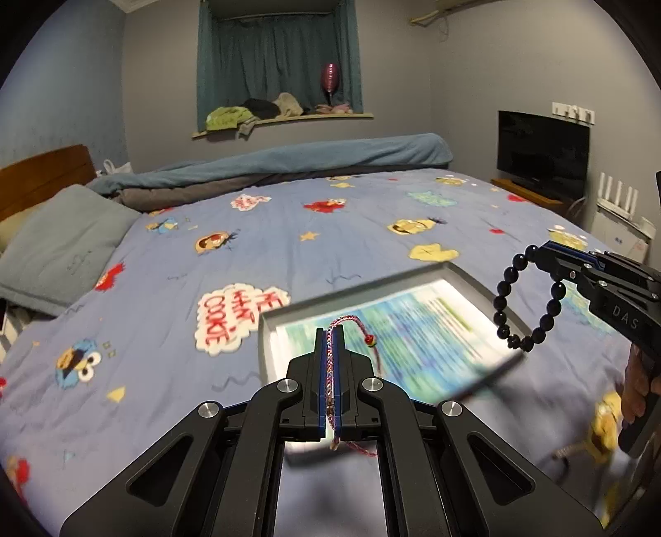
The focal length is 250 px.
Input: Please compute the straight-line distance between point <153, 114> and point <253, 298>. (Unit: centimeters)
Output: 223.1 cm
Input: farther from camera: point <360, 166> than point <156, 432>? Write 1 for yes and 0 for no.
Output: 1
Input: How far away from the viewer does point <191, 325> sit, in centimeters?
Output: 33.8 cm
